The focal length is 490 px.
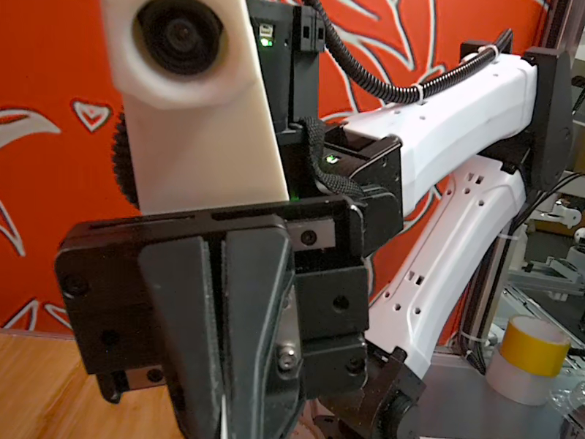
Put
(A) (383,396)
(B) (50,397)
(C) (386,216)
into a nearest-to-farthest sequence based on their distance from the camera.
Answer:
(C) (386,216), (A) (383,396), (B) (50,397)

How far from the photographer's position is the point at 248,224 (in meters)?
0.17

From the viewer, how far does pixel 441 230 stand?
0.45 meters

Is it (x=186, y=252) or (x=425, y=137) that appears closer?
(x=186, y=252)

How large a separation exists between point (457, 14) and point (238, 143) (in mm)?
603

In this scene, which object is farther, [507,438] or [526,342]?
[526,342]

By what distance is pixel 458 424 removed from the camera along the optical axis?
1.910 ft

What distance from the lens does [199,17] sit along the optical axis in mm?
154

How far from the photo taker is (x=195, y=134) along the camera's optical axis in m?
0.17

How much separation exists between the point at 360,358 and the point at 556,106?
0.34 m

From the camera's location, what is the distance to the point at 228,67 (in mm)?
159

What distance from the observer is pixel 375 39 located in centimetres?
67.3

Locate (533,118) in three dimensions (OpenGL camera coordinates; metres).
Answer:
(0.211, 0.081, -0.420)

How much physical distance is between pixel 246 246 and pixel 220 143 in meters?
0.04

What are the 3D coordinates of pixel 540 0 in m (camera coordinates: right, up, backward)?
(0.342, 0.277, -0.677)

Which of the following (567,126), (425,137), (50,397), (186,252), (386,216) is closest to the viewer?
(186,252)

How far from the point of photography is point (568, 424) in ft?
1.75

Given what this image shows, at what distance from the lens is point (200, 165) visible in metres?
0.18

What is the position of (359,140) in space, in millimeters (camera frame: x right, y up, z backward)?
(44, 44, -311)

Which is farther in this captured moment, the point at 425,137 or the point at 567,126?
the point at 567,126

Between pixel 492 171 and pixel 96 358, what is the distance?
371 mm

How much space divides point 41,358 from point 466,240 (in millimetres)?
500

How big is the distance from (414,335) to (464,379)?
336 millimetres
